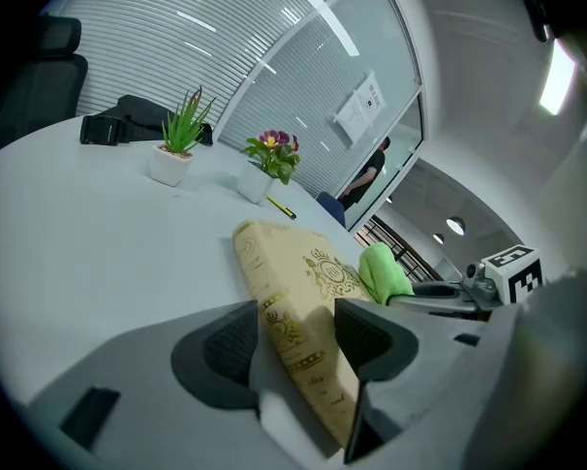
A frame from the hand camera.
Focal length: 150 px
If you stretched a string from the point at (355, 175) straight to the point at (172, 243), how long would it be (inches)? A rough figure will do.
56 inches
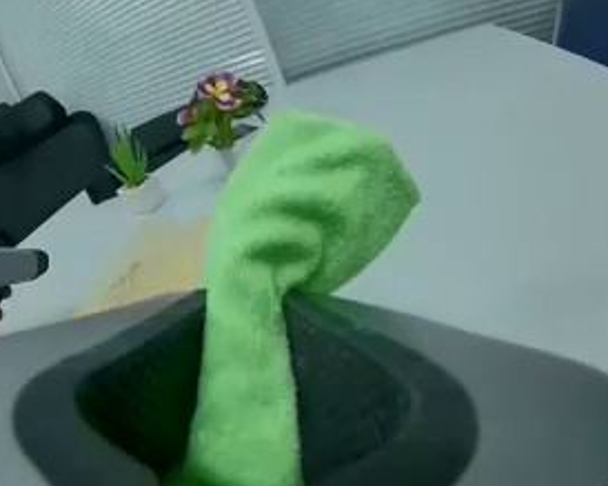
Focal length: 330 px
If you stretched a string from the point at (18, 176) straight to the point at (353, 331), how long would it be (inches)? A rough figure will do.
50 inches
